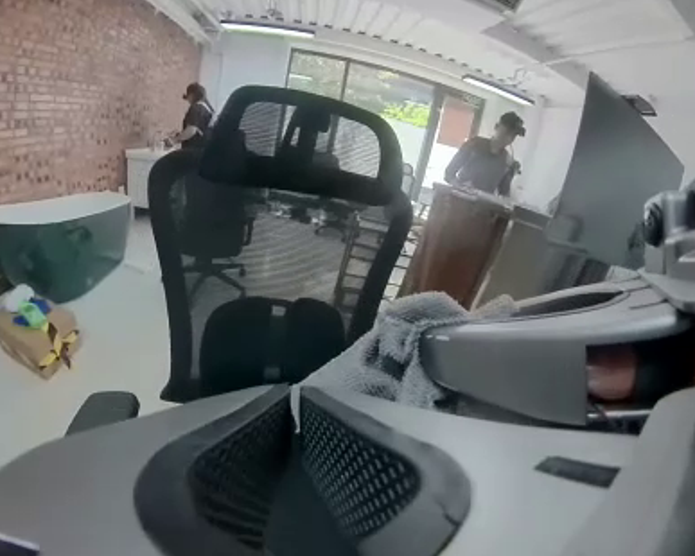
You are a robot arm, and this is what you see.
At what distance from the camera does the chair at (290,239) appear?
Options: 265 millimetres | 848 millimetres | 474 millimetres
474 millimetres
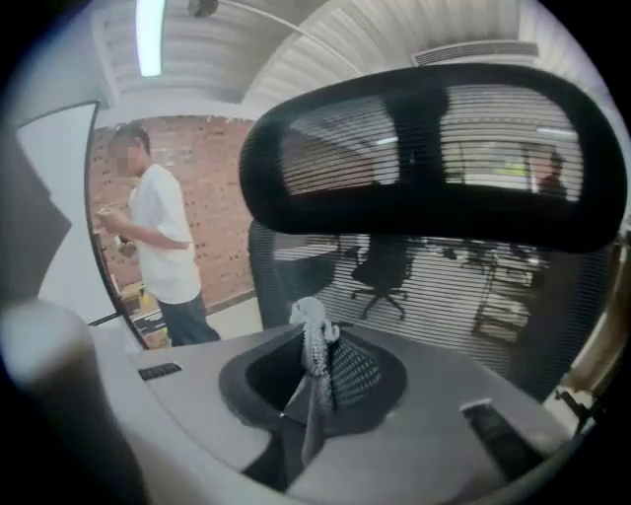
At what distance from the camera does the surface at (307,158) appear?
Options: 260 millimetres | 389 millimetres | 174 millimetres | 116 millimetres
116 millimetres
